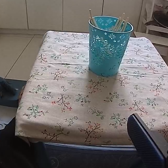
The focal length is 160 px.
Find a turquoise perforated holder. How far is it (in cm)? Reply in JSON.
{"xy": [108, 50], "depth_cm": 43.3}
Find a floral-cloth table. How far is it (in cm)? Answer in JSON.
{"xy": [105, 106], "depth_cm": 39.9}
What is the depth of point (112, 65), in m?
0.472
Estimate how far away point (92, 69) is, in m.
0.513
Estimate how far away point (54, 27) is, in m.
1.599
